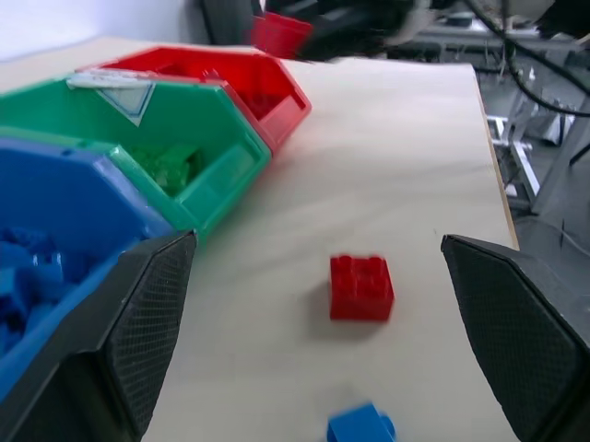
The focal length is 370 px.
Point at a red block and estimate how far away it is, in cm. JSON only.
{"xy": [361, 286], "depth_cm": 19.3}
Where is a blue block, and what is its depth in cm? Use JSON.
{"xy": [361, 429], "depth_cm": 13.5}
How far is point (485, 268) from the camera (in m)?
0.081
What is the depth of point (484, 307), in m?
0.081
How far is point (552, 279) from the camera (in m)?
0.068
